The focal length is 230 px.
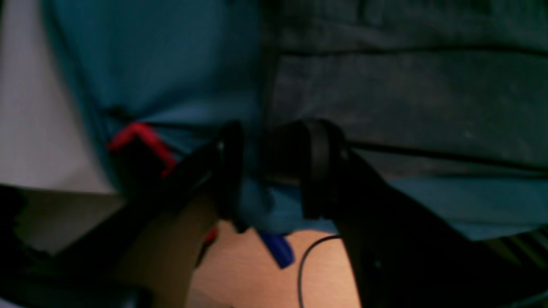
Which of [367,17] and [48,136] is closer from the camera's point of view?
[367,17]

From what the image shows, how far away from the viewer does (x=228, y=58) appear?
13.1 cm

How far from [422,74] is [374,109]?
3.2 cm

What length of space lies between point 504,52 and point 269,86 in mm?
125

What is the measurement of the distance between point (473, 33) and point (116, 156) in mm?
217

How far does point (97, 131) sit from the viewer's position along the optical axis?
0.151 m

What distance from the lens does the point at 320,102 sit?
12.7cm

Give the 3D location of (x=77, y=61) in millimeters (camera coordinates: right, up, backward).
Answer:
(-115, 55, -138)

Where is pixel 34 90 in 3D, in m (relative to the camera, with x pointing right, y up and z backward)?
(-0.152, 0.040, -0.149)

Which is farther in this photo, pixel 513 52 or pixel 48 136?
pixel 48 136

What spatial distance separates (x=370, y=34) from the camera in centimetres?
11.9

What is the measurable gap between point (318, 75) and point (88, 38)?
133mm

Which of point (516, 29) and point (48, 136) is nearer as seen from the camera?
point (516, 29)

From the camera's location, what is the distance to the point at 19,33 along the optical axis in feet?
0.455

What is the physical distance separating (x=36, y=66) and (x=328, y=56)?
17.6 cm

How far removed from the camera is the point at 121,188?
0.160m

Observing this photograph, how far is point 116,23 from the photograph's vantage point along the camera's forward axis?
13.3 centimetres

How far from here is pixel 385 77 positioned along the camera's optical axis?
0.128 meters

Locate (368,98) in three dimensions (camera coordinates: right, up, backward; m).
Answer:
(0.053, 0.031, -0.128)

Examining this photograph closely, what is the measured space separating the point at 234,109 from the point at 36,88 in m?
0.129

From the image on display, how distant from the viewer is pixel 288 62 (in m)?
0.121
